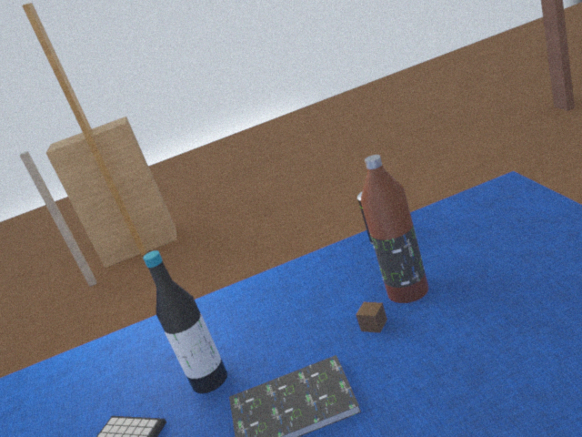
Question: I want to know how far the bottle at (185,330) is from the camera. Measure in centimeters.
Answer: 111.4

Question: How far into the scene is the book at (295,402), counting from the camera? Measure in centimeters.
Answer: 105.2

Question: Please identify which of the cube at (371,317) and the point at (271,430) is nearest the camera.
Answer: point at (271,430)

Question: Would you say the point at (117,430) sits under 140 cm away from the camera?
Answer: Yes

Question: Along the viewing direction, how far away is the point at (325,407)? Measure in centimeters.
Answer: 102.0

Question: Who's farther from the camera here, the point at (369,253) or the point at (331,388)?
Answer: point at (369,253)

